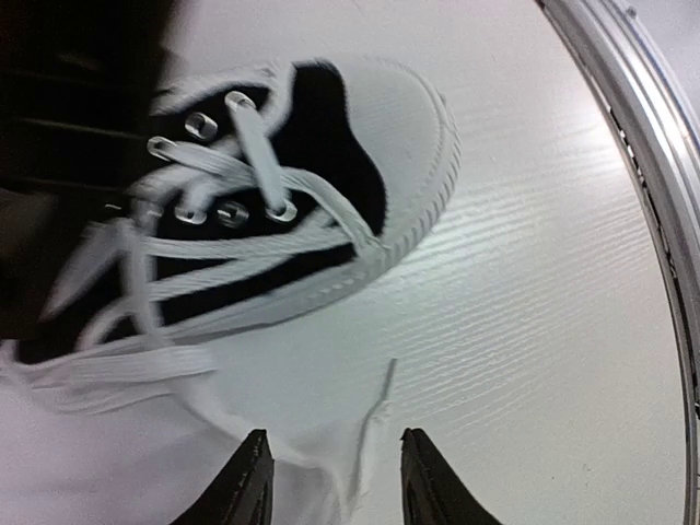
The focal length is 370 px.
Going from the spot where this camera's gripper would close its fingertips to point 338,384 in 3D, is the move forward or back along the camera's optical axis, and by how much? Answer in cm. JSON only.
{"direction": "forward", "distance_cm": 5.7}

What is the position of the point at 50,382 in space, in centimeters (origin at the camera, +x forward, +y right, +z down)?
(13.4, -13.8, 6.0)

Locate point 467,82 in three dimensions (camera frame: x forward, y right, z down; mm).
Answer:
(187, 72, -98)

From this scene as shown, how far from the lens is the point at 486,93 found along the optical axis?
18.7cm

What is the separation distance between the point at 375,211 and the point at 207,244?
0.056 m

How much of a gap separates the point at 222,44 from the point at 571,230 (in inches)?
8.54

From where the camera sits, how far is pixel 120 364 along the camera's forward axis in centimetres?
11.6

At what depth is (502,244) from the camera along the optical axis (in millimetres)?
170

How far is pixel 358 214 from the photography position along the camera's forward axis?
12.2 centimetres

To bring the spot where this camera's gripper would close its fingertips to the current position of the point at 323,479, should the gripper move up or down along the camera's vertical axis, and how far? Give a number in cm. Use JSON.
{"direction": "down", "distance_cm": 4.4}

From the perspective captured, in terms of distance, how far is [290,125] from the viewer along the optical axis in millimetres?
124

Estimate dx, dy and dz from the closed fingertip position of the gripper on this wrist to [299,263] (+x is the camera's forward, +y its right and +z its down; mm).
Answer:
(25, -13, -51)

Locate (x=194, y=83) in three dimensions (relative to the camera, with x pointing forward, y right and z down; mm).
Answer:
(116, -52, -61)

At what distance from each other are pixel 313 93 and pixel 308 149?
2.4cm

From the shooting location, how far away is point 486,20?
201 mm

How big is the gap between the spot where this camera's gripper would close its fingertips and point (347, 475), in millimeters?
66

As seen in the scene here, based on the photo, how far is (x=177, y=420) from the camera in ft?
0.459

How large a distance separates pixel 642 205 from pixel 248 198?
0.242 meters

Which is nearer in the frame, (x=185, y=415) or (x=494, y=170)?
(x=185, y=415)

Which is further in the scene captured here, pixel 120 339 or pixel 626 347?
pixel 626 347

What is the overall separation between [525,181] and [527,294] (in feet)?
0.198

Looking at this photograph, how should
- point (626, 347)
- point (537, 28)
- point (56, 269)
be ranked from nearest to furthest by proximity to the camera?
point (56, 269) < point (626, 347) < point (537, 28)

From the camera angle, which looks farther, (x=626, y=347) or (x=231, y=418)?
(x=626, y=347)

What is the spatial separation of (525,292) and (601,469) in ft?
0.401

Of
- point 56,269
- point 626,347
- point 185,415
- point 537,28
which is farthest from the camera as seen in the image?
point 537,28

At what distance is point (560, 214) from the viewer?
0.584ft

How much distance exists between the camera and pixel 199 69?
0.562 feet
